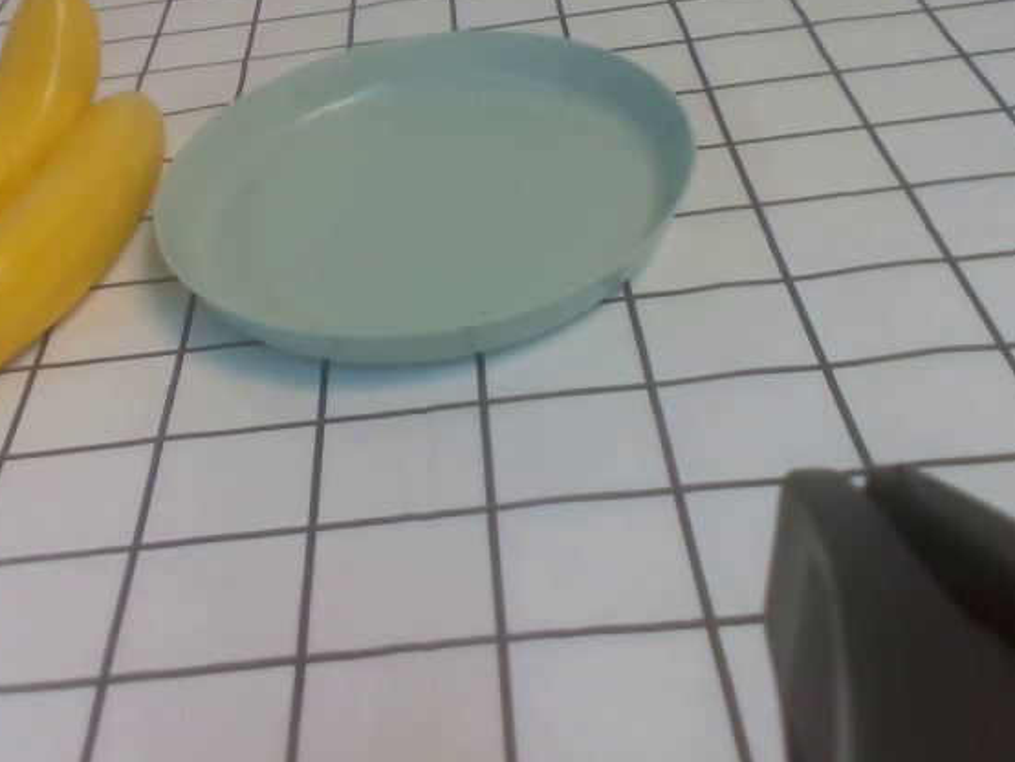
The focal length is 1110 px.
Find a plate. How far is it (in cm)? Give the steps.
Pixel: (418, 198)
Edge pixels: (160, 246), (690, 150)
Span in pixels = sqrt((690 - 160)^2 + (246 - 150)^2) = 539 px
True span: about 18.4 cm
Distance from the camera = focal length * true span / span in pixels = 1110 * 18.4 / 539 = 37.9 cm
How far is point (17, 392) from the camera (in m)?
0.35
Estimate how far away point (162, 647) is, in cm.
27.3
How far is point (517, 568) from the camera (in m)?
0.28
